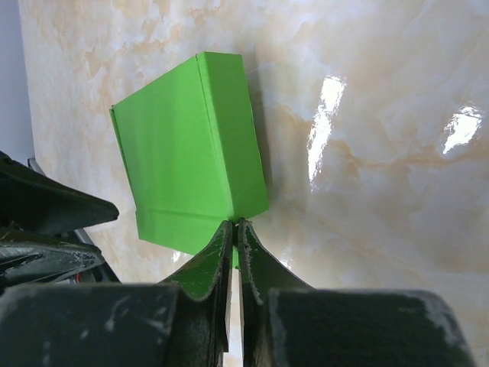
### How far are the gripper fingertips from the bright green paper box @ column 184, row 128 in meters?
0.06 meters

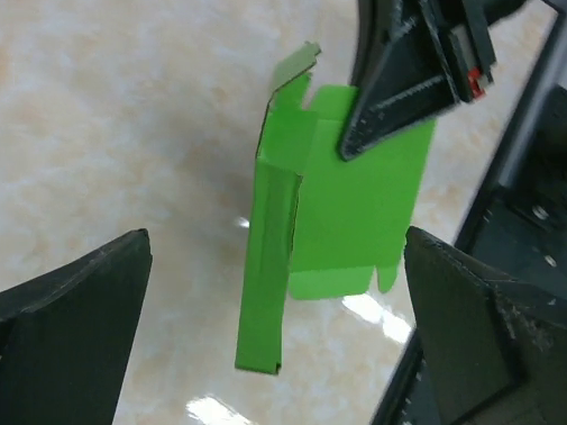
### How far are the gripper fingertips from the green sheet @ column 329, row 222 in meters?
0.16 meters

